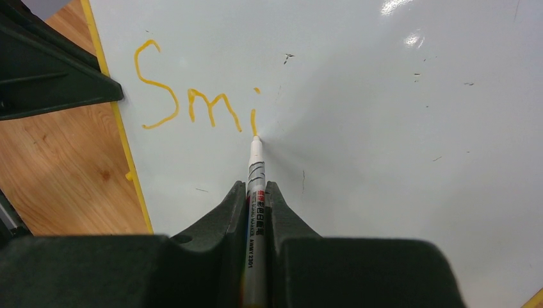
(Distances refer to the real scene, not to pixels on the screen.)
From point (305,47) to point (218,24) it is 0.053 m.
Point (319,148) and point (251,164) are 0.057 m apart.
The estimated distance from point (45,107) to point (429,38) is 0.251 m.
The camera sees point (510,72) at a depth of 0.148 m.
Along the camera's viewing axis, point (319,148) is 0.194 m out.
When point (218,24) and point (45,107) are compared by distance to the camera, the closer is point (218,24).
